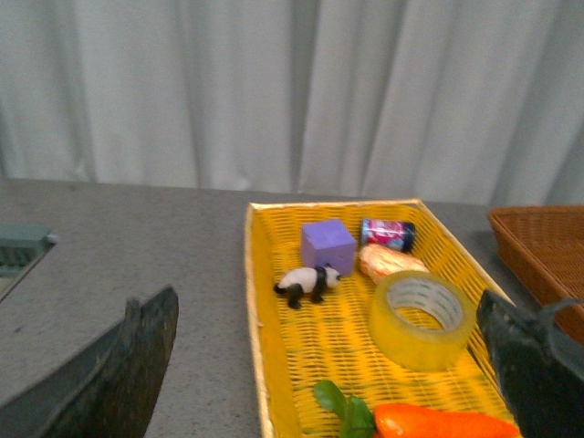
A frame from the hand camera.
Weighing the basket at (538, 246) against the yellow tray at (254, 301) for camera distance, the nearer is the yellow tray.
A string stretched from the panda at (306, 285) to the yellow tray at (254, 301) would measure 9 centimeters.
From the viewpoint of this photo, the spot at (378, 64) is 61 centimeters away.
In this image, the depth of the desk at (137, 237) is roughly 58 centimeters.
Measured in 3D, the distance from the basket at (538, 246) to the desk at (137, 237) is 66 centimeters.
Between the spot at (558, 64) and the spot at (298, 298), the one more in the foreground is the spot at (298, 298).
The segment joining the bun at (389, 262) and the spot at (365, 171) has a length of 28 centimeters.
